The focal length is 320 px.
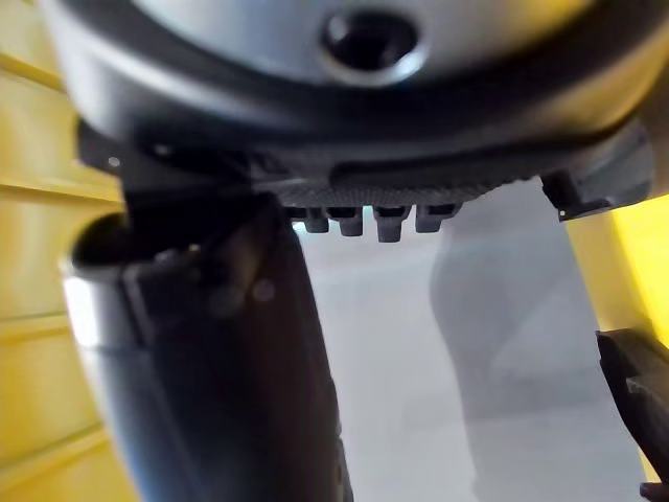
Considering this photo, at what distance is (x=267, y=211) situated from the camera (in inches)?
2.60

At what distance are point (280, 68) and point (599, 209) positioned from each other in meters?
0.131

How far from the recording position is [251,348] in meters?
0.057

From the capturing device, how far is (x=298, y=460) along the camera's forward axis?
0.226 feet

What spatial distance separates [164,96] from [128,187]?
2.0 centimetres

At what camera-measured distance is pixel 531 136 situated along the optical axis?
0.207 feet

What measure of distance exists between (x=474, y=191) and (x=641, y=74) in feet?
0.144

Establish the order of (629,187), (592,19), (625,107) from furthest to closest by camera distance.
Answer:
(629,187), (625,107), (592,19)

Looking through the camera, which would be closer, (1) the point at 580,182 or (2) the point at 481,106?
(2) the point at 481,106

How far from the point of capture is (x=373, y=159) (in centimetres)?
6.3

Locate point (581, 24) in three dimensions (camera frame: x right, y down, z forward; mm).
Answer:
(41, -39, 53)

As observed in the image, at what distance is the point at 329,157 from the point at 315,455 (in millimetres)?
66

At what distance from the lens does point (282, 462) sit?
6.6 cm

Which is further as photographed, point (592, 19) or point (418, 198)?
point (418, 198)

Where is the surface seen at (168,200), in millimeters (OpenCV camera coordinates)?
(-33, -11, 60)

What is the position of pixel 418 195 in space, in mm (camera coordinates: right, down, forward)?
(19, -15, 81)

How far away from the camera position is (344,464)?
87 mm

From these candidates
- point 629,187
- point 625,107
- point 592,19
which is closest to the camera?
point 592,19

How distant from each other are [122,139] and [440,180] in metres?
0.064

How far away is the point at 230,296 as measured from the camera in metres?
0.053

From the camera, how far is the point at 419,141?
0.199ft

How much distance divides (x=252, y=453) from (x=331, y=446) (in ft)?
0.075
